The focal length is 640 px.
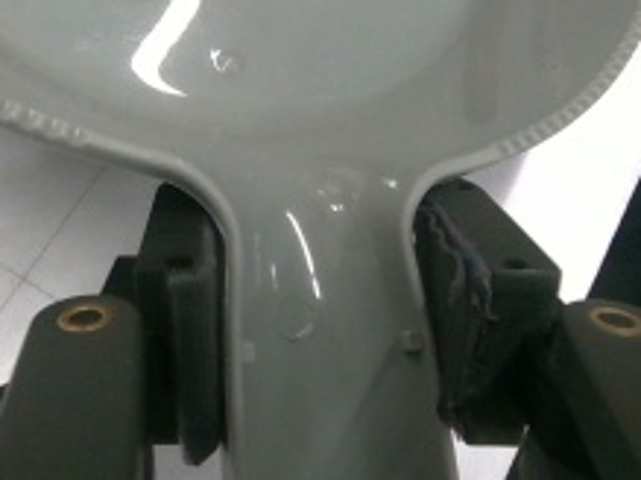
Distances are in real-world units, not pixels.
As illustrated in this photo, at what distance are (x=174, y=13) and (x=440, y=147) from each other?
0.06m

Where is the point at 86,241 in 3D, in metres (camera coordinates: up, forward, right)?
(0.000, 0.115, -0.043)

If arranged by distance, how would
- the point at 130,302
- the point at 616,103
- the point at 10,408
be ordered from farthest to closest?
the point at 616,103 → the point at 130,302 → the point at 10,408

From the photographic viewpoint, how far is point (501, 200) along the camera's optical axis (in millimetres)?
151

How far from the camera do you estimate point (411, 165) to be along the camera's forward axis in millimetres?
106

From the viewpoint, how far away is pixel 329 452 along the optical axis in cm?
8.6

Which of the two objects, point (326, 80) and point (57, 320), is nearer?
point (57, 320)

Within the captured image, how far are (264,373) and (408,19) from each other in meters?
0.09

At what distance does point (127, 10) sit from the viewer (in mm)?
115

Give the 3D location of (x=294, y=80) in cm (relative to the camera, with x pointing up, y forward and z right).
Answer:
(3.1, 12.6, -0.5)

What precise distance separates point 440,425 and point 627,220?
22.8 centimetres

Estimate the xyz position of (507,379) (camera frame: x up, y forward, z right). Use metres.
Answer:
(-0.019, 0.085, 0.025)

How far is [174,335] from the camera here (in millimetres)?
79

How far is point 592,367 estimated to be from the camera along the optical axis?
0.233 ft

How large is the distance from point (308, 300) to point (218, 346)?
1.7 centimetres

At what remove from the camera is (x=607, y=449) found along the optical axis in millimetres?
64

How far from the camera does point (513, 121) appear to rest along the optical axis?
113mm

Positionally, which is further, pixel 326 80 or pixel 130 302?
pixel 326 80

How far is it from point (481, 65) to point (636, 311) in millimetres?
65

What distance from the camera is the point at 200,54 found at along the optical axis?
0.12 meters

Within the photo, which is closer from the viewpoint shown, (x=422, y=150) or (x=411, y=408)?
(x=411, y=408)

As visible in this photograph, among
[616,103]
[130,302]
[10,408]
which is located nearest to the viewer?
[10,408]

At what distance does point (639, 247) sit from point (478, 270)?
0.759 ft
